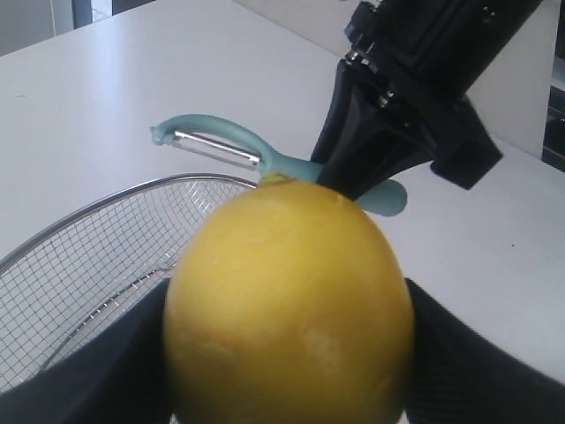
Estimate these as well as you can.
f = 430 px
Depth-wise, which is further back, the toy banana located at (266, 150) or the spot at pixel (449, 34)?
Not in the image.
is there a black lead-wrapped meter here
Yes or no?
No.
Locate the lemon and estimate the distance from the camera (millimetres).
(290, 301), 80 mm
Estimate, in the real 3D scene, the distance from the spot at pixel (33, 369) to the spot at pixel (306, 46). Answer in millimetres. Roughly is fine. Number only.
633
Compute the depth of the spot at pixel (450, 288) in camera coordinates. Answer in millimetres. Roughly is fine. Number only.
437
